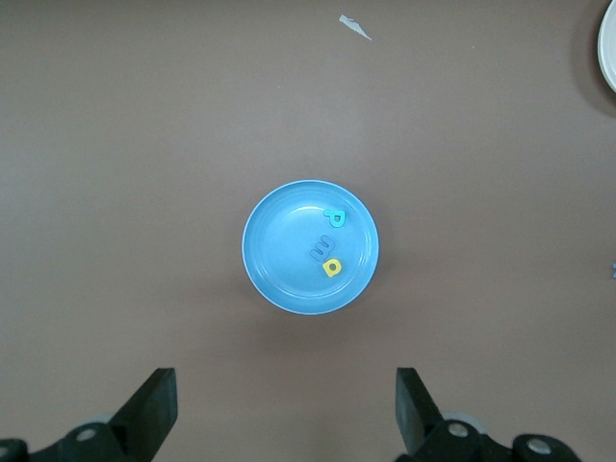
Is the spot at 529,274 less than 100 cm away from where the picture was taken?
yep
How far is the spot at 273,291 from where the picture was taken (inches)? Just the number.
21.8
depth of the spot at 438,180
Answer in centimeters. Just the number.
55.3
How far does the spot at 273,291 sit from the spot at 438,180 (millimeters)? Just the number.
294
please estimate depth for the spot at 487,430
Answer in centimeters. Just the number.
59.9
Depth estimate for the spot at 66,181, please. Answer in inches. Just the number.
21.6
